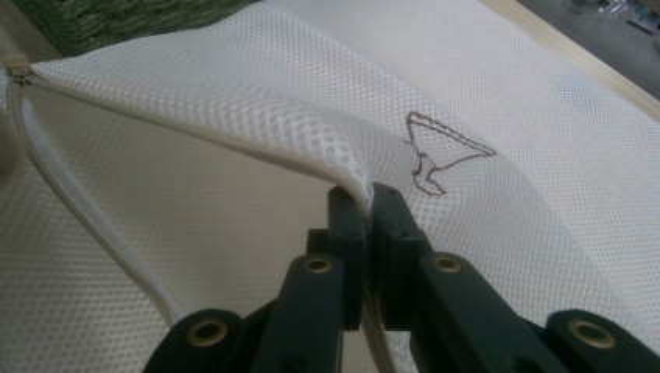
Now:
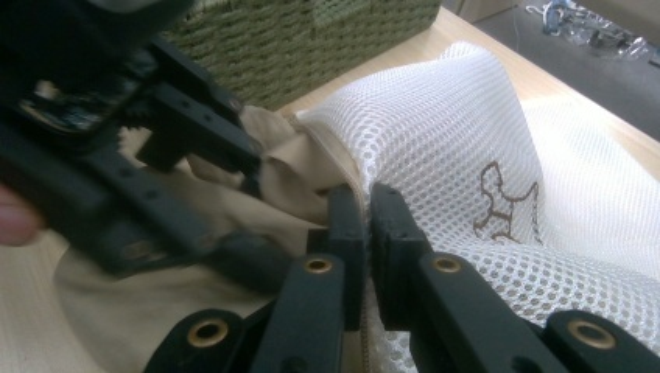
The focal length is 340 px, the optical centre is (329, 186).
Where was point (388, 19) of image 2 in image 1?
out of view
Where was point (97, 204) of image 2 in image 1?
moved
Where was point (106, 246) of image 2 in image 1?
moved
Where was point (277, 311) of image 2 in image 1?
on the gripper
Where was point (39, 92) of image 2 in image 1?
out of view
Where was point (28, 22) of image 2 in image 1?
out of view
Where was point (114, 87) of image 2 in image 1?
out of view
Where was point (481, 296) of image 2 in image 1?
on the gripper
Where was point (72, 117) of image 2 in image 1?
out of view
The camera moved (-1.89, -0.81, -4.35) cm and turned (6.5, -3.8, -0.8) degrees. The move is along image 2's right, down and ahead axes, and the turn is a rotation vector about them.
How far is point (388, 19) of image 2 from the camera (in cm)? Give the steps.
In image 1: out of view, so can't triangulate
Depth ≈ 36.5 cm
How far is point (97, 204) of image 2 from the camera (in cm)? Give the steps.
In image 1: it moved, so can't triangulate
Depth ≈ 10.5 cm
